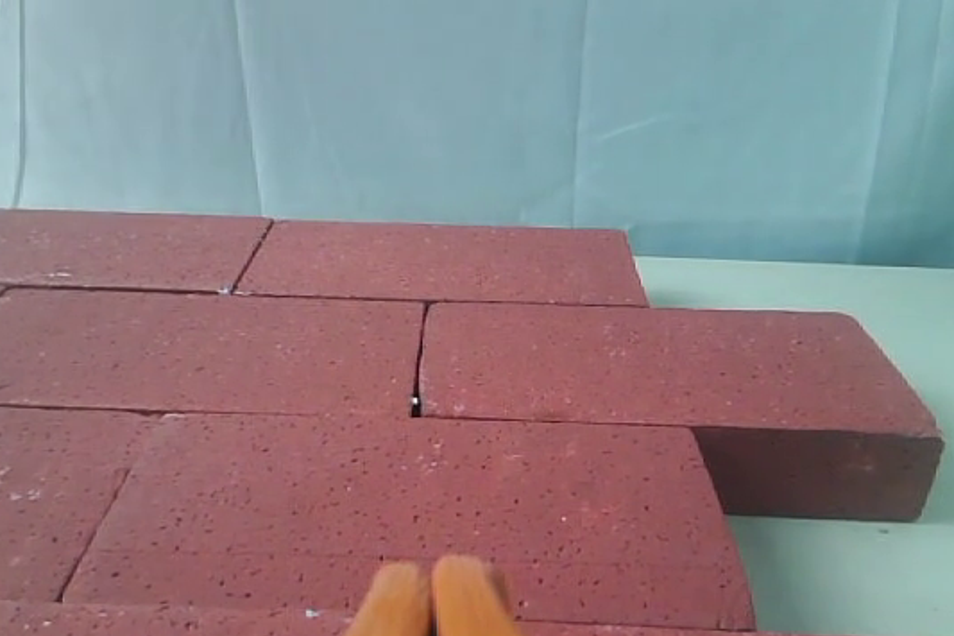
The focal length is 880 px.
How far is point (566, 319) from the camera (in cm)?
47.7
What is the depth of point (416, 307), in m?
0.489
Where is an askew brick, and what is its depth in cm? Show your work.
Location: (265, 511)
Edge pixels: (115, 504), (727, 529)
Size in the image = sqrt((727 - 115)^2 + (529 - 504)^2) = 613 px
Physical size: about 23.4 cm
Depth = focal length * physical size / size in the image = 880 * 23.4 / 613 = 33.6 cm
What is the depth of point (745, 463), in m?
0.398
